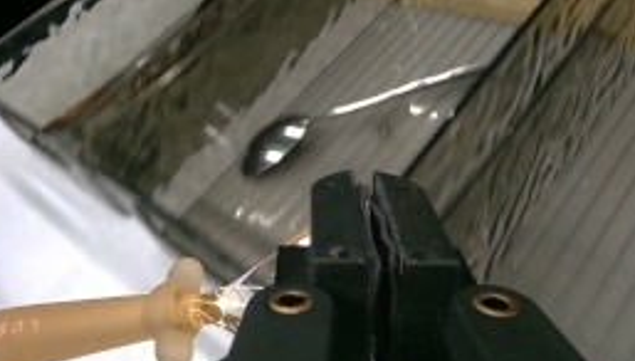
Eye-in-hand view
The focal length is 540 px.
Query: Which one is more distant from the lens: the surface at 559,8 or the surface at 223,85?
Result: It's the surface at 223,85.
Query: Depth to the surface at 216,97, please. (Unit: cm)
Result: 33.9 cm.
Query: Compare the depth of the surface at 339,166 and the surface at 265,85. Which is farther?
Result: the surface at 265,85
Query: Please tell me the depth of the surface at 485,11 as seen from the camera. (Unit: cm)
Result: About 35.4 cm.
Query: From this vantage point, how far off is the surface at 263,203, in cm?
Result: Estimated at 30.5 cm.
